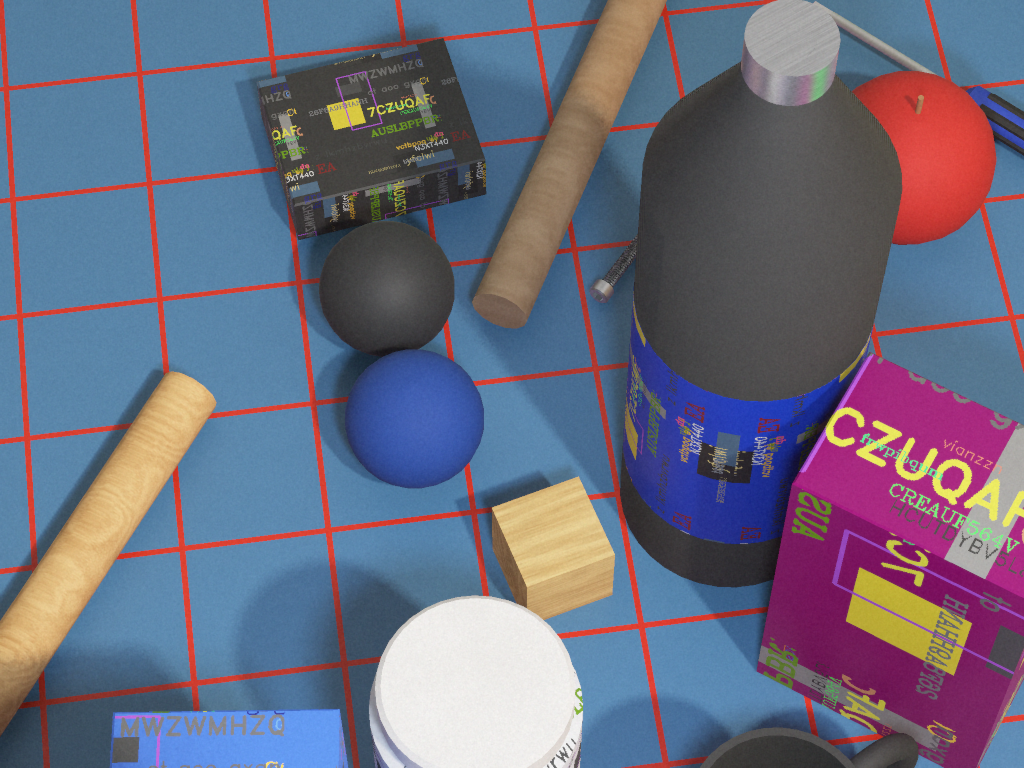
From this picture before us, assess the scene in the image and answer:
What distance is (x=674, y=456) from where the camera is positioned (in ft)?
3.373

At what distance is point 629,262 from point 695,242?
0.888 ft

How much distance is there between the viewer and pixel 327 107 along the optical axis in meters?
1.189

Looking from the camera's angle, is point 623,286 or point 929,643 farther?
point 623,286

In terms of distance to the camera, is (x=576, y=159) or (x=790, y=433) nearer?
(x=790, y=433)

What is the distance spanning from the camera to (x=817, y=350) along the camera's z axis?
3.109ft

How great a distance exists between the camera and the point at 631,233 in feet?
3.905

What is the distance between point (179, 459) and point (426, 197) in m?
0.163

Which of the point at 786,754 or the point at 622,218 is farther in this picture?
the point at 622,218

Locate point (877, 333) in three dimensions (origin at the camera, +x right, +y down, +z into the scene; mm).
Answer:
(156, -22, 1165)

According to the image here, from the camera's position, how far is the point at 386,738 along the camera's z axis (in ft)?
3.076

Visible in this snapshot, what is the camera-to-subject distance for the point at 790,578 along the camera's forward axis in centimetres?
100.6

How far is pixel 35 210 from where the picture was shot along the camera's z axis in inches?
47.11

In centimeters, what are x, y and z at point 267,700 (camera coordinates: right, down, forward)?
(-9.7, 12.5, 108.3)

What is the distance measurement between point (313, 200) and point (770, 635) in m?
0.277

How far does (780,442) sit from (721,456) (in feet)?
0.078

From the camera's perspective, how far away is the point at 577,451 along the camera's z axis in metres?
1.138
